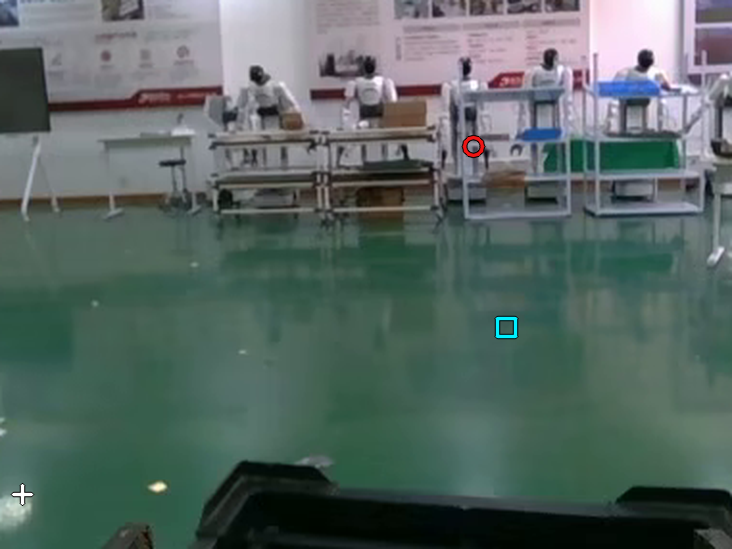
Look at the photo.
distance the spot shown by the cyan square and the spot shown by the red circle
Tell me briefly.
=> About 3.16 metres, straight-line.
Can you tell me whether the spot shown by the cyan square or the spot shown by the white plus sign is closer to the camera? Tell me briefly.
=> That's the spot shown by the white plus sign.
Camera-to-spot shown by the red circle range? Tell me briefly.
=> 6.48 metres from the camera.
